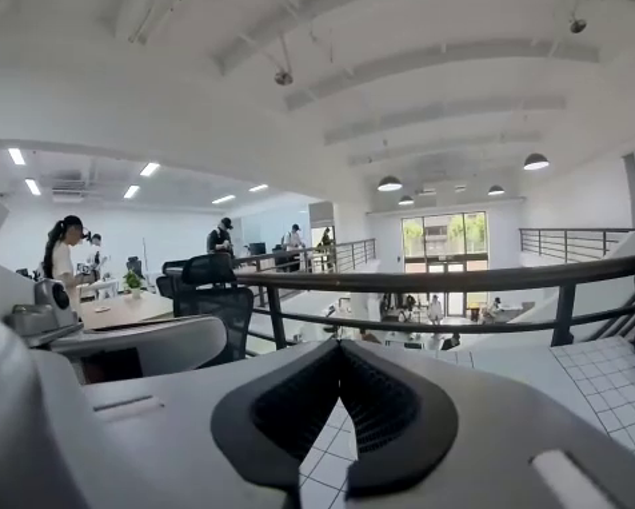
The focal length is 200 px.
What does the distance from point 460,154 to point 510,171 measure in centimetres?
169.1

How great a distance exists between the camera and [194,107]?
6.410 feet

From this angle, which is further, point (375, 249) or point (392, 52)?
point (375, 249)

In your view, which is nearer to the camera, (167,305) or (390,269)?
(167,305)

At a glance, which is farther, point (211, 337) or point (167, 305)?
point (167, 305)

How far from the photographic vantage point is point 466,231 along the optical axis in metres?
5.32

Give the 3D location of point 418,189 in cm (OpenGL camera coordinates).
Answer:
(310.9, 201.7, -555.7)

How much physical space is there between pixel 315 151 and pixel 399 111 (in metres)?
2.05

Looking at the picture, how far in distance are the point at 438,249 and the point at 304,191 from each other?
4730 millimetres

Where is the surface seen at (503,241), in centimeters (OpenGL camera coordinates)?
(571.1, 31.3, -470.9)

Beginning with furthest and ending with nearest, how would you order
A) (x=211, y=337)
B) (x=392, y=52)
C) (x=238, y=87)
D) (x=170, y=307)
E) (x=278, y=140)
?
(x=278, y=140) > (x=238, y=87) > (x=392, y=52) > (x=170, y=307) > (x=211, y=337)

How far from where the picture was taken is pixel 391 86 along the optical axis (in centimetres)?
260.4

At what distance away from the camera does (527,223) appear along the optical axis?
4.12 meters

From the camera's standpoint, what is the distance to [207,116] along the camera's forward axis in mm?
2137

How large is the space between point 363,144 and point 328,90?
83.49 inches

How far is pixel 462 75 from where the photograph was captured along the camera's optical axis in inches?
80.23

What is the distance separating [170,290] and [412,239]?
252.85 inches

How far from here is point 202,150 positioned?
85.56 inches

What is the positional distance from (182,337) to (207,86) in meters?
3.22

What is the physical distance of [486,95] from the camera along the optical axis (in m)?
2.33

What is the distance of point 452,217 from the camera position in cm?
539.4

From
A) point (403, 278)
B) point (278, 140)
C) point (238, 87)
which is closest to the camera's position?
point (403, 278)

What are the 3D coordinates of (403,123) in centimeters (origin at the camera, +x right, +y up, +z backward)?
(175.8, 273.6, -346.3)
